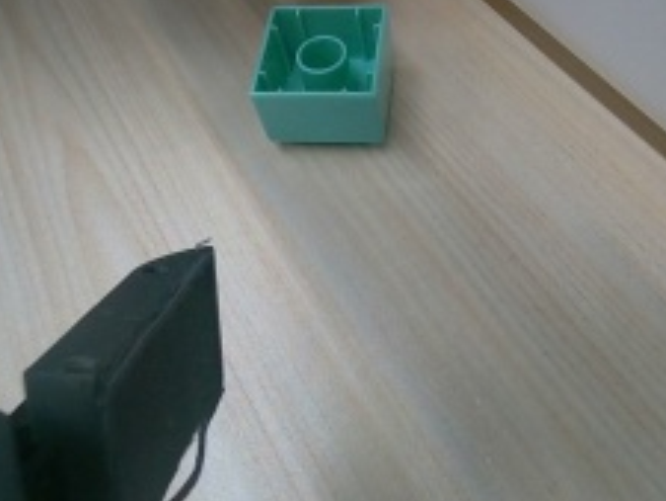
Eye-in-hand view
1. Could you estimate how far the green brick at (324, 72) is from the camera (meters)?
The depth is 0.161 m.
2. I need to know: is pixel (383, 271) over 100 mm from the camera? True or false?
True
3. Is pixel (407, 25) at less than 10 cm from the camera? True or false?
False
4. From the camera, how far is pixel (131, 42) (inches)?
Estimated at 8.3 in.
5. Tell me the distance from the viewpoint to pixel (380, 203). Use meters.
It's 0.165 m away.
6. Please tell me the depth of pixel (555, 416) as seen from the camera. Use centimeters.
Somewhere near 13.2 cm.
